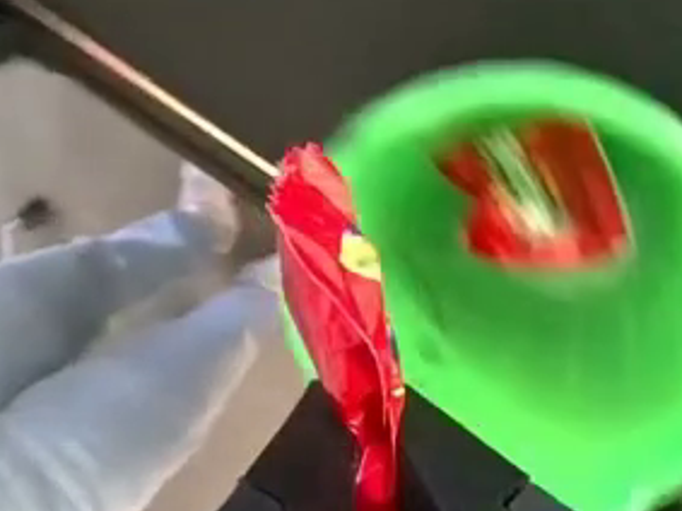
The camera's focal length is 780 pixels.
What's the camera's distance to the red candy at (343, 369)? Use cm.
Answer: 8.9
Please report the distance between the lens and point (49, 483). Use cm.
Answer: 71.1
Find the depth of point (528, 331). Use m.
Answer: 0.386
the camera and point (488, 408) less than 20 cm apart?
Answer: no
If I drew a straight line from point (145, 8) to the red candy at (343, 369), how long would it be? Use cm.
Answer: 36.2
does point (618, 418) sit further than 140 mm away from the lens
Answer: yes
